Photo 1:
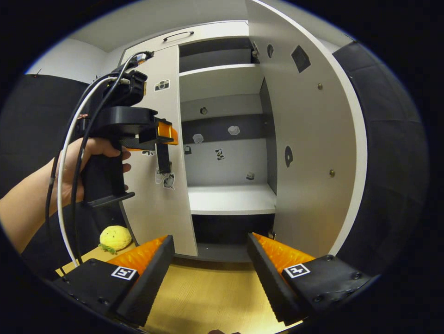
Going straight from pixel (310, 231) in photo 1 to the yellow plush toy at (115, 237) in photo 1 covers 87.1 cm.
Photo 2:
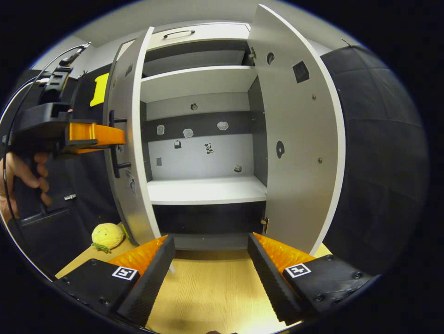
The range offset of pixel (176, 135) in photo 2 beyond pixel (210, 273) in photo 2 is 25.5 cm.
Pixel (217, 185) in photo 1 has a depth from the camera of 63.6 cm.
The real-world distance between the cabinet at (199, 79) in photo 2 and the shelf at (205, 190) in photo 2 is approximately 45.6 cm.
